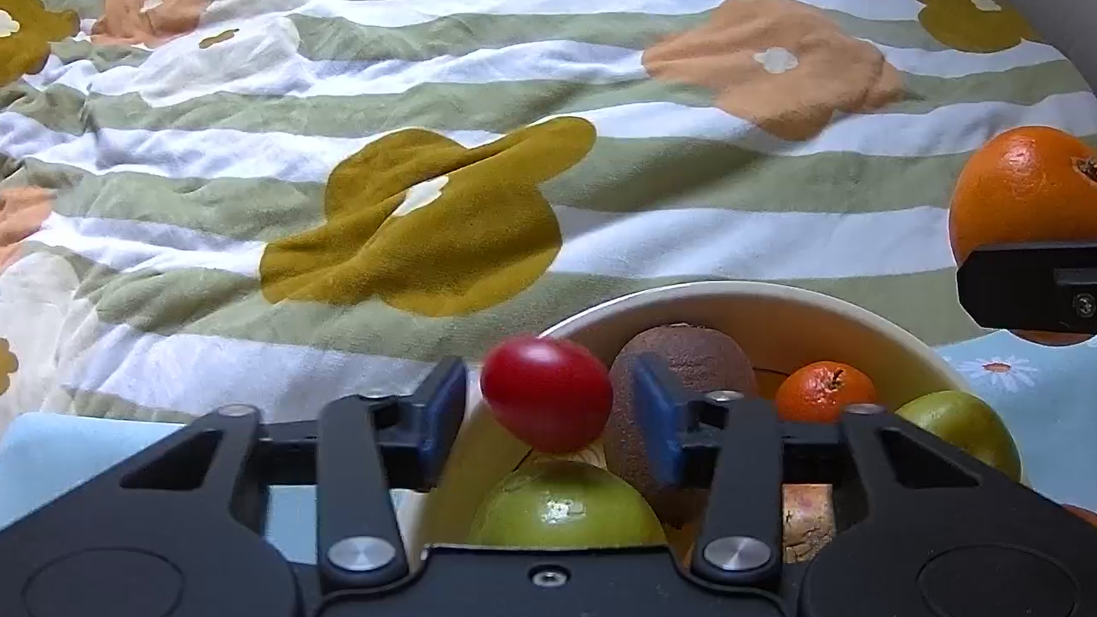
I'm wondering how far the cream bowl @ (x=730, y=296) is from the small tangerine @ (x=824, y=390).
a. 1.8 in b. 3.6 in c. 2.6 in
a

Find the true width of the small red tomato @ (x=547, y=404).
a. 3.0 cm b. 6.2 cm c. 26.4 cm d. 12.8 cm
a

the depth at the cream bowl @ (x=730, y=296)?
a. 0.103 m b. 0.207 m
b

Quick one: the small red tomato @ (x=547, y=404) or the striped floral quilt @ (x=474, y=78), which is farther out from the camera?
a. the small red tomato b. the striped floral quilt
b

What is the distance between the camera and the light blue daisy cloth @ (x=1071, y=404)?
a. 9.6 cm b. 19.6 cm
b

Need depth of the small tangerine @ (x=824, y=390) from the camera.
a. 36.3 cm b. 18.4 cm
b

